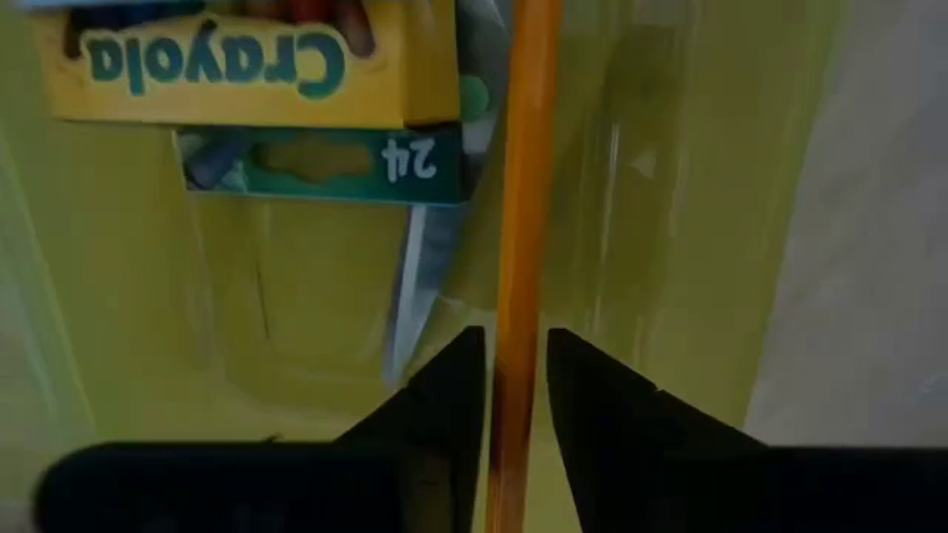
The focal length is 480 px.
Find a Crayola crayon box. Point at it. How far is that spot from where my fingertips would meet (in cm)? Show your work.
Where the fingertips would meet: pixel (521, 355), depth ≈ 11.0 cm
Crayola crayon box: pixel (314, 64), depth ≈ 8.0 cm
Forward = object depth - fingertip depth = 8.0 - 11.0 = -3.0 cm
Right of the fingertips ≈ -3.7 cm
Down from the fingertips ≈ -5.4 cm
Total distance = √(forward² + right² + down²) = √((-3.0)² + (-3.7)² + (-5.4)²) = 7.2 cm
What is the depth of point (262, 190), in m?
0.121
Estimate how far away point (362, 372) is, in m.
0.141
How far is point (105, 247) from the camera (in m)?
0.129
